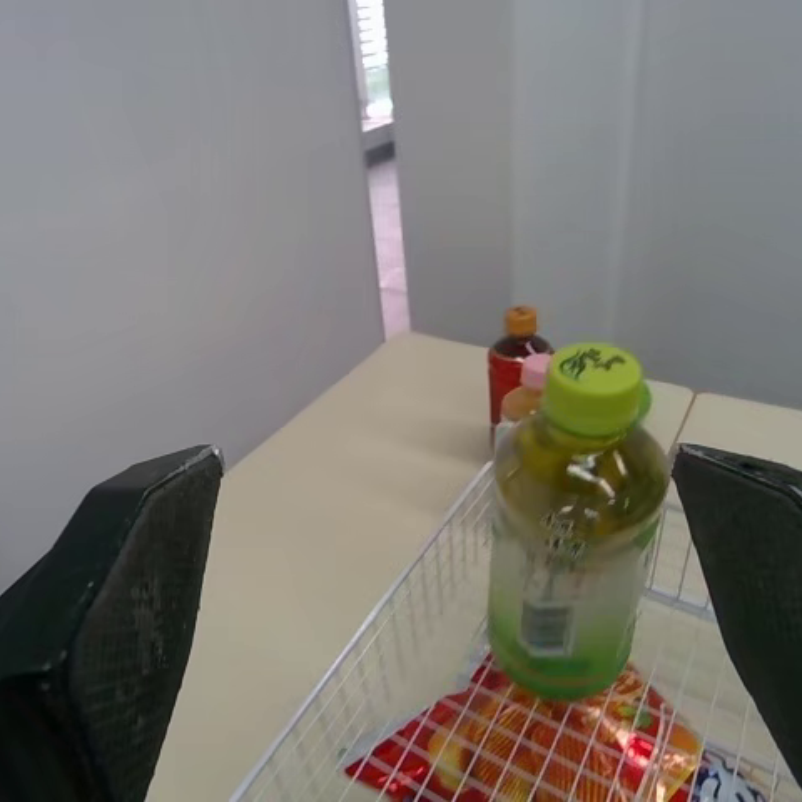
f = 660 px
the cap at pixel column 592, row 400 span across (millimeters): 27
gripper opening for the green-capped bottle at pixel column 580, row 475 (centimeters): 5.3
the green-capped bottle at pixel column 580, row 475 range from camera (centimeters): 20.0
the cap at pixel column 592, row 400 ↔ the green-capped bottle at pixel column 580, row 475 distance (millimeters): 25
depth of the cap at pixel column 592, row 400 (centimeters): 19.1
